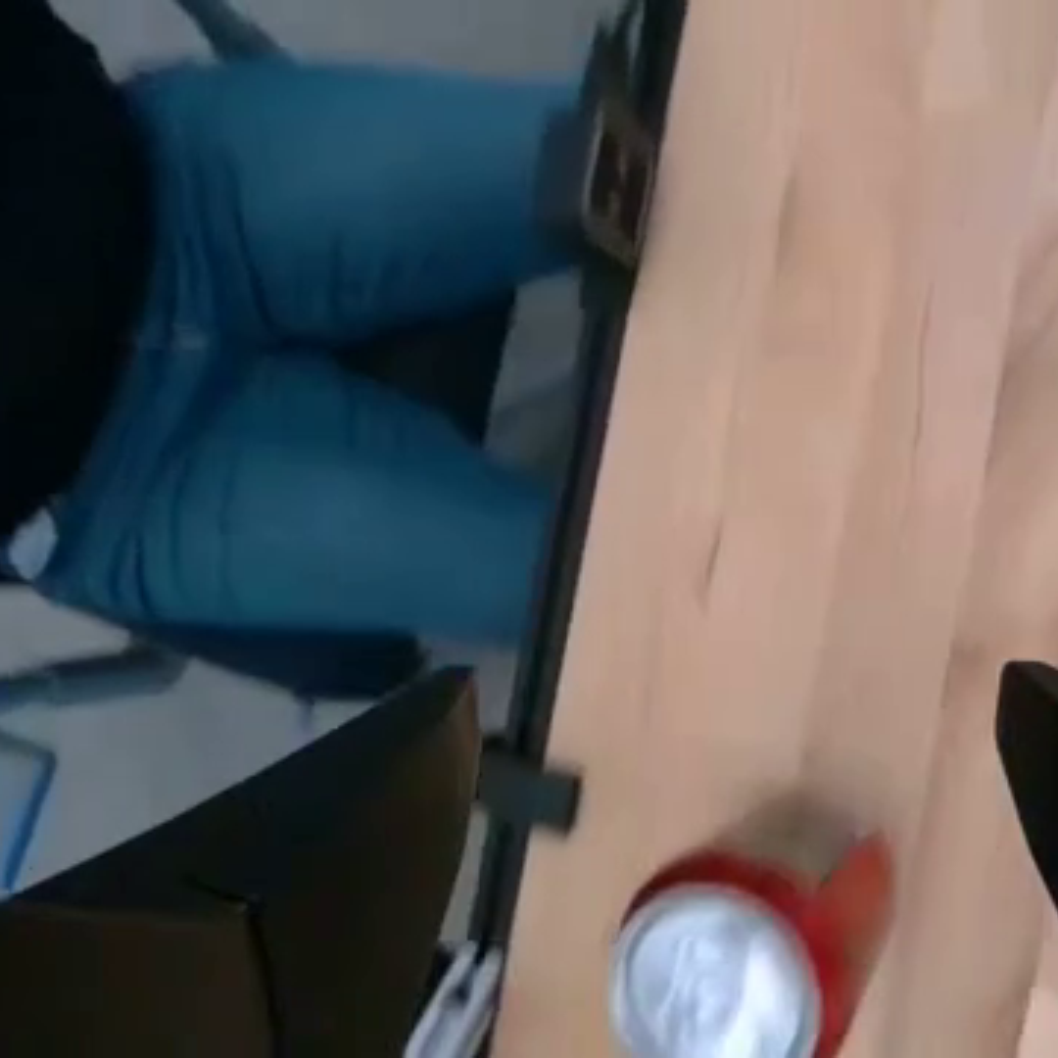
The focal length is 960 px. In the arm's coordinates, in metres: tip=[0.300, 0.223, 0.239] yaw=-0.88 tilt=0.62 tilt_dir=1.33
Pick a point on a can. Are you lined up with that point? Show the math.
Can: pixel (727, 941)
Spot straight below the gripper: (965, 665)
Error right in the picture: about -0.046 m
Error up in the picture: about -0.065 m
Picture right, in the arm's axes = (cos(yaw), sin(yaw)) = (cos(-0.88), sin(-0.88)) = (0.637, -0.771)
Picture up, in the arm's axes = (-sin(yaw), cos(yaw)) = (0.771, 0.637)
Move = error right * picture right + error up * picture up = -0.046 * (0.637, -0.771) + (-0.065) * (0.771, 0.637) = (-0.079, -0.006) m
Goal = tip + move = (0.300, 0.223) + (-0.079, -0.006) = (0.221, 0.217) m
Length of the move = sqrt((-0.079)^2 + (-0.006)^2) = 0.079 m
Lined up (within 0.02 m)? 0.079 >= 0.02, so no
